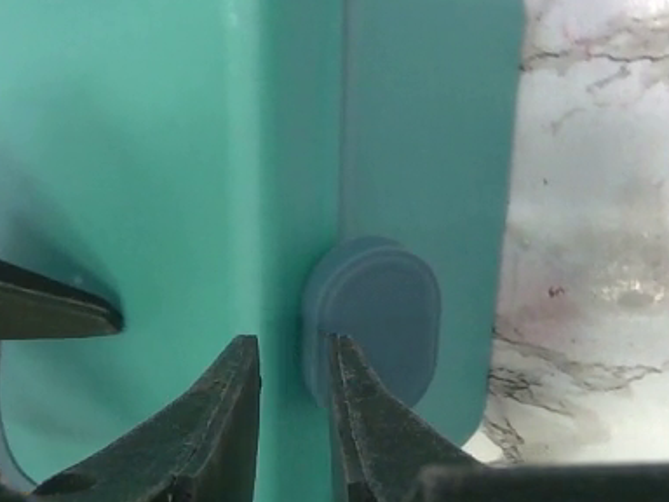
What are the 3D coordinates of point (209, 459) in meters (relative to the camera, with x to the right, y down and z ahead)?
(-0.015, 0.025, 0.082)

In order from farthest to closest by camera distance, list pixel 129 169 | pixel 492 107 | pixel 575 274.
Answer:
pixel 575 274 → pixel 492 107 → pixel 129 169

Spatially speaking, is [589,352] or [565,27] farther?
[589,352]

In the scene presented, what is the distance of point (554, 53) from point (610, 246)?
2.98 inches

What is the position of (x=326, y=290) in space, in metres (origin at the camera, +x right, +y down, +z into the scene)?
(-0.002, 0.009, 0.161)

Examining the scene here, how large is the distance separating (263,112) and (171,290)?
0.181ft

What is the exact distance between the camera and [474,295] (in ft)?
0.876

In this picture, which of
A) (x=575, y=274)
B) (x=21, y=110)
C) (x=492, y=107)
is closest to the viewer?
(x=21, y=110)

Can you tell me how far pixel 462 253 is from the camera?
248 mm

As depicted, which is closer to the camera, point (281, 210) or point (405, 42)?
point (281, 210)

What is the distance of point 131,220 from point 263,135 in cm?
5.1

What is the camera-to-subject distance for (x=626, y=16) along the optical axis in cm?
24.1

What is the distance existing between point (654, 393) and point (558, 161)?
9.6 cm

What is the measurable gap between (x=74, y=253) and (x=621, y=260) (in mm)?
195

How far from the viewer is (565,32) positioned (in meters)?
0.254

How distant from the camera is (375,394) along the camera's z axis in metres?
0.104

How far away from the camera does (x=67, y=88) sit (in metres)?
0.184

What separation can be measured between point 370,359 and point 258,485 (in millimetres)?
46

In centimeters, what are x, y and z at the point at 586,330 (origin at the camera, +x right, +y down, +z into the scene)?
(10.0, 3.2, 27.3)

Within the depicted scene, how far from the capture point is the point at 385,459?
7.9 cm

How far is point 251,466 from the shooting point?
128 millimetres

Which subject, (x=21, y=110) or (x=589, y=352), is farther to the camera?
(x=589, y=352)

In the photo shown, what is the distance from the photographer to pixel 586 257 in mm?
267
